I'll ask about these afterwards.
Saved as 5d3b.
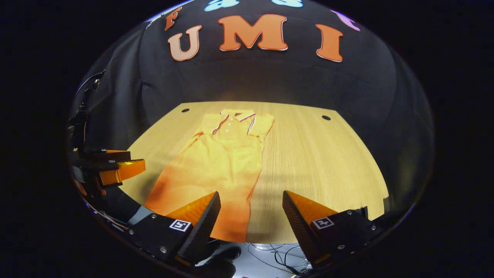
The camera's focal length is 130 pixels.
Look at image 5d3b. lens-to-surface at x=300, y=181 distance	28 cm.
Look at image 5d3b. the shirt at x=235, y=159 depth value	34 cm.
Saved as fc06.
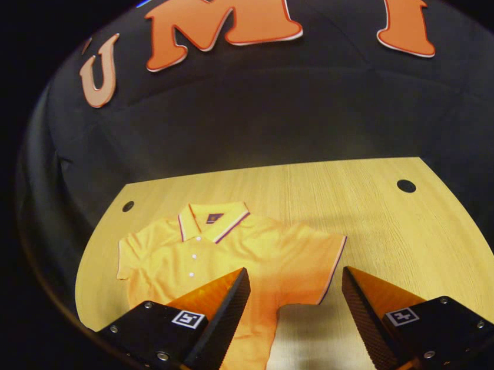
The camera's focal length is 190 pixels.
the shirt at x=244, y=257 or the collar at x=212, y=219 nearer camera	The shirt.
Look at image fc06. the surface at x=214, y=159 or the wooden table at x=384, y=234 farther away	The surface at x=214, y=159.
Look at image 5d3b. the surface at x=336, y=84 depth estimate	51 cm.
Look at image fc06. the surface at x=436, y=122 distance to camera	29 cm.
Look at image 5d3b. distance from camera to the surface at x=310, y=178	28 cm.
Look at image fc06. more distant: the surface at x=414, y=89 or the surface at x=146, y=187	The surface at x=146, y=187.
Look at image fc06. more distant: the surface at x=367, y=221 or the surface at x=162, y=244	The surface at x=162, y=244.
